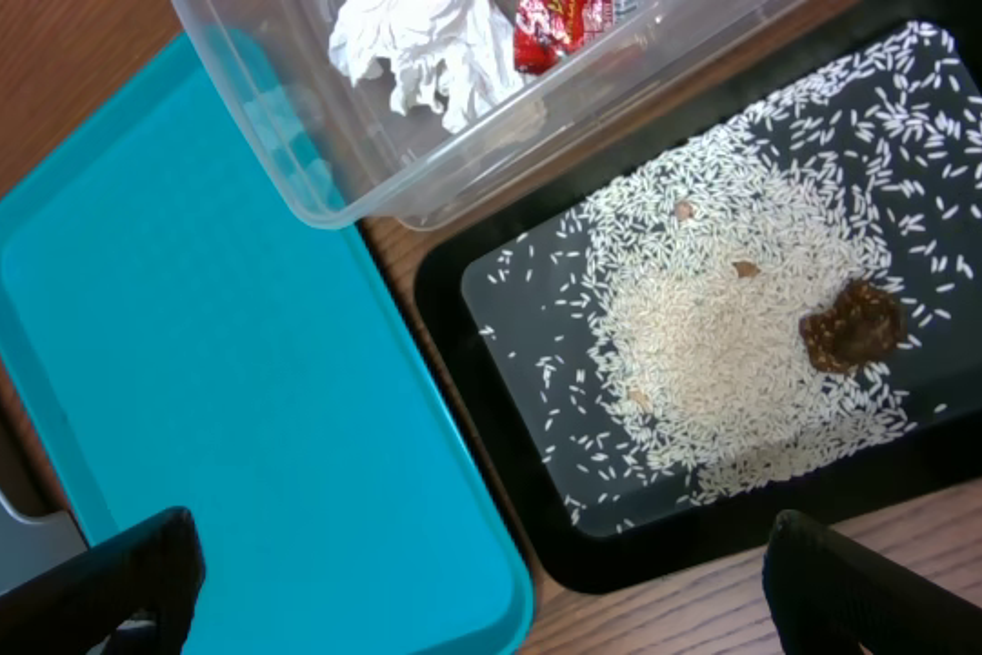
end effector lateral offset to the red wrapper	4 cm to the right
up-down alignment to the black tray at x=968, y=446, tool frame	8 cm down
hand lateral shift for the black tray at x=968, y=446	21 cm to the right
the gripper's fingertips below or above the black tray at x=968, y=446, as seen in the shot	below
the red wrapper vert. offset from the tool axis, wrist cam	8 cm up
